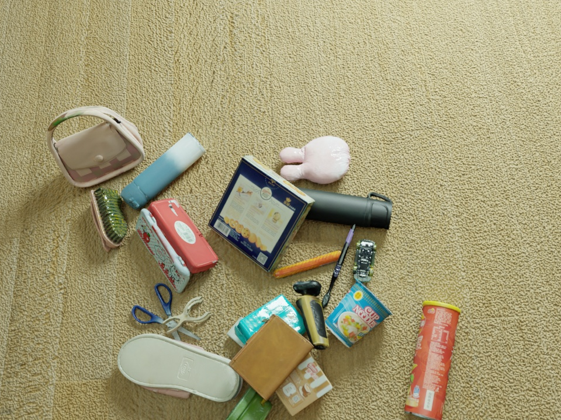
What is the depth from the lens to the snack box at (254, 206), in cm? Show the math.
Edges: (280, 176), (238, 249)
Real span parallel to the image plane ≈ 18.2 cm
Span in pixels = √((280 - 238)² + (249 - 176)²) = 84 px
Focal length ≈ 540 px
Depth = focal length × real span / span in pixels = 540 × 18.2 / 84 = 117.0 cm
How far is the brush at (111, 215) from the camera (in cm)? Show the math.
Edges: (102, 187), (114, 248)
Real span parallel to the image plane ≈ 14.3 cm
Span in pixels = √((114 - 102)² + (248 - 187)²) = 62 px
Depth = focal length × real span / span in pixels = 540 × 14.3 / 62 = 124.5 cm
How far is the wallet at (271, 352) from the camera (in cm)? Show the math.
Edges: (294, 329), (247, 383)
Real span parallel to the image plane ≈ 13.2 cm
Span in pixels = √((294 - 247)² + (383 - 329)²) = 72 px
Depth = focal length × real span / span in pixels = 540 × 13.2 / 72 = 99.0 cm
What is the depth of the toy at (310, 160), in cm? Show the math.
Edges: (279, 157), (350, 157)
Real span parallel to the image plane ≈ 16.0 cm
Span in pixels = 350 - 279 = 71 px
Depth = focal length × real span / span in pixels = 540 × 16.0 / 71 = 121.7 cm
